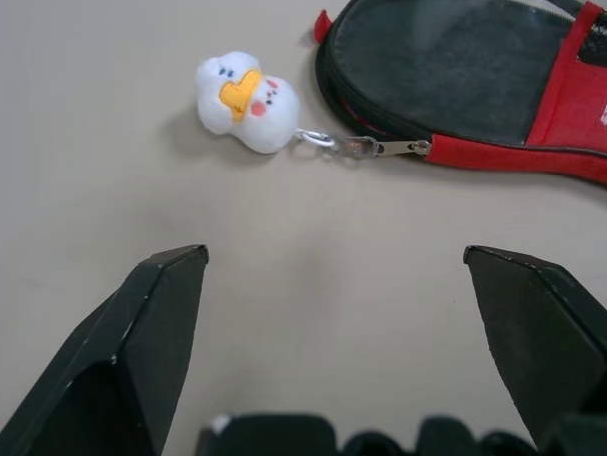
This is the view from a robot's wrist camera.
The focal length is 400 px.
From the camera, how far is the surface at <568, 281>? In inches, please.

Maybe 2.8 inches.

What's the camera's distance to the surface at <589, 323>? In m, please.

Around 0.063 metres.

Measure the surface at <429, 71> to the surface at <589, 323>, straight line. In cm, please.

I'd say 23.1 centimetres.

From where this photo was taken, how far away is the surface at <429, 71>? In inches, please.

The camera is 10.2 inches from the surface at <429, 71>.

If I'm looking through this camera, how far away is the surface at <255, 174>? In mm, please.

It's 230 millimetres away.

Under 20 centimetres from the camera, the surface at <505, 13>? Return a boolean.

False

